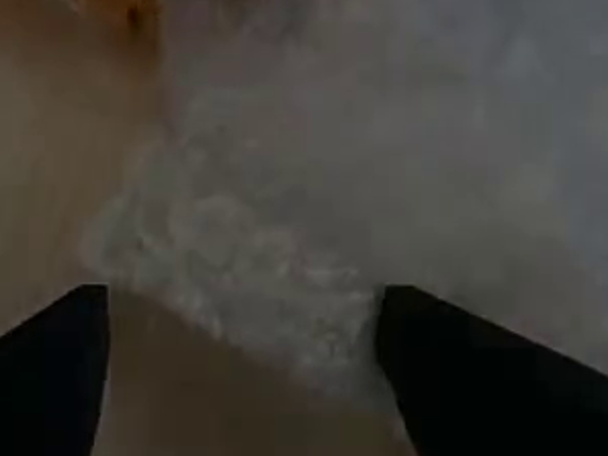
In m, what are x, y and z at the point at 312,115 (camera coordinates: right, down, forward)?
(0.001, -0.020, 0.117)

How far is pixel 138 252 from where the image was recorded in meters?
0.107

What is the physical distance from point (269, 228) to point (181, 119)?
0.024 metres

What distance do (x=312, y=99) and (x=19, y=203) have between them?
0.054m

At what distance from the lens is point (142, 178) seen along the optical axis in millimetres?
110

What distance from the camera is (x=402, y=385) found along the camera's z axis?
0.338ft

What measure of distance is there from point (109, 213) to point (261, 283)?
28mm

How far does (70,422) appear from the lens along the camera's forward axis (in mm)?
80

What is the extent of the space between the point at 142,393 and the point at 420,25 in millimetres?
80

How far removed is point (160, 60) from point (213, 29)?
0.035 feet

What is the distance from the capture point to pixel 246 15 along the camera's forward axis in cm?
11.5

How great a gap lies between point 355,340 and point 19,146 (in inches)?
2.57

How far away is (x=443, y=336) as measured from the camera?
0.092 meters

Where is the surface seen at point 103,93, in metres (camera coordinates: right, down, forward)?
(-0.035, -0.024, 0.111)

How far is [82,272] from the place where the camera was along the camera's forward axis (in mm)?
106

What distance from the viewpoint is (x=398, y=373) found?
105 mm

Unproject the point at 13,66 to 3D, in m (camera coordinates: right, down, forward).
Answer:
(-0.051, -0.029, 0.109)

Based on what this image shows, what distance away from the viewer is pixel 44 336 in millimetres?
79
